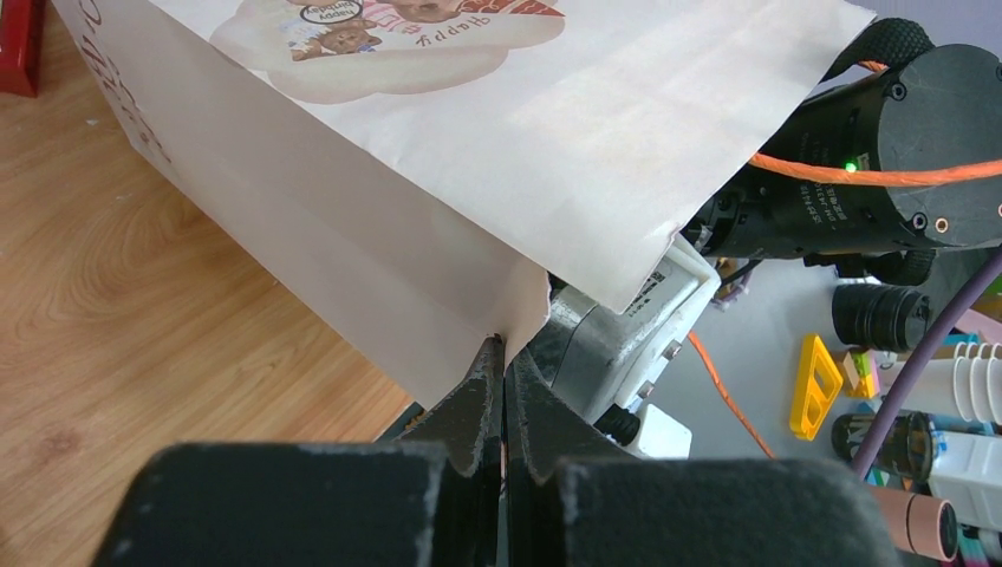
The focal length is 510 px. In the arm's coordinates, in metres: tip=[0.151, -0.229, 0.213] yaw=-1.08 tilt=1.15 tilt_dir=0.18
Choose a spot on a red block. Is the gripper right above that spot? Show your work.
Red block: pixel (26, 59)
Going straight down, the gripper lands at: (319, 357)
Error right in the image ≈ -0.147 m
Error up in the image ≈ 0.130 m
Image right, in the arm's axes = (cos(yaw), sin(yaw)) = (cos(-1.08), sin(-1.08)) = (0.471, -0.882)
Image up, in the arm's axes = (-sin(yaw), cos(yaw)) = (0.882, 0.471)
Move = error right * image right + error up * image up = -0.147 * (0.471, -0.882) + 0.130 * (0.882, 0.471) = (0.045, 0.191) m
Goal = tip + move = (0.151, -0.229) + (0.045, 0.191) = (0.196, -0.038) m
Length of the move = sqrt(0.045^2 + 0.191^2) = 0.196 m
Lined up (within 0.02 m)? 0.196 >= 0.02, so no
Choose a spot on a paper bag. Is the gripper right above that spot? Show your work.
Paper bag: pixel (440, 148)
Going straight down, the gripper lands at: (319, 357)
Error right in the image ≈ -0.035 m (measured parallel to the ground, though from here the point appears right of the landing spot)
Error up in the image ≈ 0.045 m
Image right, in the arm's axes = (cos(yaw), sin(yaw)) = (cos(-1.08), sin(-1.08)) = (0.471, -0.882)
Image up, in the arm's axes = (-sin(yaw), cos(yaw)) = (0.882, 0.471)
Move = error right * image right + error up * image up = -0.035 * (0.471, -0.882) + 0.045 * (0.882, 0.471) = (0.023, 0.052) m
Goal = tip + move = (0.151, -0.229) + (0.023, 0.052) = (0.174, -0.177) m
Length of the move = sqrt(0.023^2 + 0.052^2) = 0.057 m
Lined up (within 0.02 m)? 0.057 >= 0.02, so no
